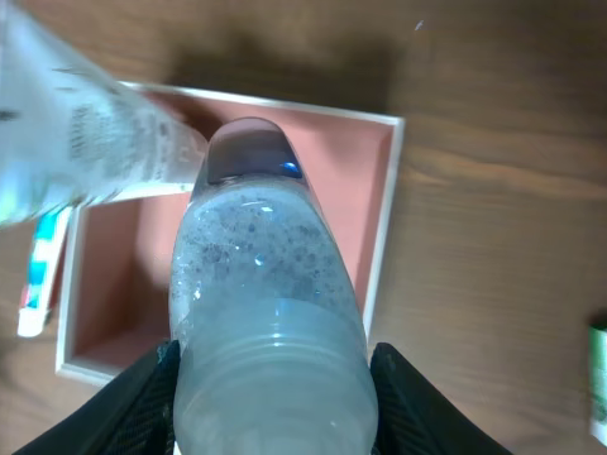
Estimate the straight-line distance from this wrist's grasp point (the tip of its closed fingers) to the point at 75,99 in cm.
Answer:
13.5

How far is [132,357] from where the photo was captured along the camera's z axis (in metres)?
0.296

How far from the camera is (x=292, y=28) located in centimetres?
32.0

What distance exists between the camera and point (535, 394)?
331mm

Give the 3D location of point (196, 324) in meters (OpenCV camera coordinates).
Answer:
(-0.023, 0.021, 0.086)

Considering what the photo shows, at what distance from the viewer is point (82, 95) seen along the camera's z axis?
0.160 m

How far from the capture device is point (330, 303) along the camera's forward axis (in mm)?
90

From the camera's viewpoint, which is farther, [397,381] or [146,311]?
[146,311]

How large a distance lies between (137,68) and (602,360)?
1.364ft

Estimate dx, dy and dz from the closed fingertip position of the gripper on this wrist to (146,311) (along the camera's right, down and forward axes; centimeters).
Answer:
(-12.7, 3.8, 24.8)

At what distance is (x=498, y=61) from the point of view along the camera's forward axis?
0.315 meters

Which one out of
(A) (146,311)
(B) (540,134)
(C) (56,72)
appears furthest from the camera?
(A) (146,311)

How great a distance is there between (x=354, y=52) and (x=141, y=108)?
18.4 centimetres

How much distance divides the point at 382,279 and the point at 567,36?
0.223 metres

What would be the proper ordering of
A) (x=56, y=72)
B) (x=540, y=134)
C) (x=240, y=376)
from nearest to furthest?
1. (x=240, y=376)
2. (x=56, y=72)
3. (x=540, y=134)

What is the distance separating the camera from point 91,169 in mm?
169

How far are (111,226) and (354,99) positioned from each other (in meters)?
0.209

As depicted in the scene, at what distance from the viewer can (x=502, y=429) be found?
33.4cm

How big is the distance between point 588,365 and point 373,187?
0.694 ft

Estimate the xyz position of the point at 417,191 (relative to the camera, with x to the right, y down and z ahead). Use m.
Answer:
(0.088, -0.028, 0.325)

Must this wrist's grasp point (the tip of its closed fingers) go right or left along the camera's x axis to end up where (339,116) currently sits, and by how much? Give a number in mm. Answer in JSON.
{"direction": "right", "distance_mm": 29}

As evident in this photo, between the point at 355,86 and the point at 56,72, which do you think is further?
the point at 355,86

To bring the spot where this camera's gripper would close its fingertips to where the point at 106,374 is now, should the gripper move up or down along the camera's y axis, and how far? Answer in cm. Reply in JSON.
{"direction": "down", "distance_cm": 6.4}

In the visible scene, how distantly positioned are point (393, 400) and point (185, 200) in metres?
0.288

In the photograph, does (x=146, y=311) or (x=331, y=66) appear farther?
(x=146, y=311)

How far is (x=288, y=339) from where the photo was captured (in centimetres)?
7.9

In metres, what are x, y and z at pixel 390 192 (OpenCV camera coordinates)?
(0.049, -0.020, 0.238)
